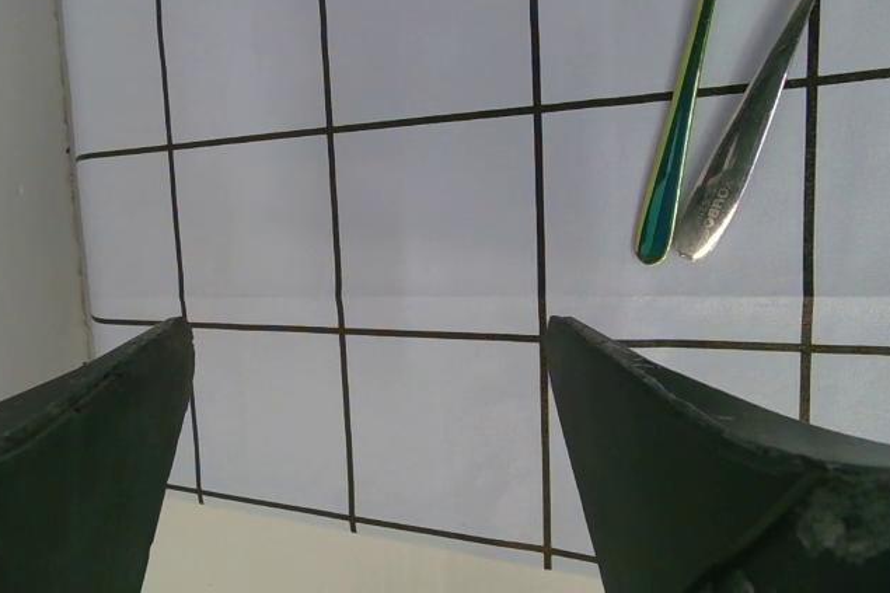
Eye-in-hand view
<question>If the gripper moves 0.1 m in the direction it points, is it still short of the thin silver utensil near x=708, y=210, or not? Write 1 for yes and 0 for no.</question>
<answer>0</answer>
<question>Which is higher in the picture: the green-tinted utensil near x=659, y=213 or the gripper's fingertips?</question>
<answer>the green-tinted utensil near x=659, y=213</answer>
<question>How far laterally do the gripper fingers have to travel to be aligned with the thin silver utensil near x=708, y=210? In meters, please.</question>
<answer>right: 0.110 m</answer>
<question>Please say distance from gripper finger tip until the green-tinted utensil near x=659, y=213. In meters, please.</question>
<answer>0.114 m</answer>
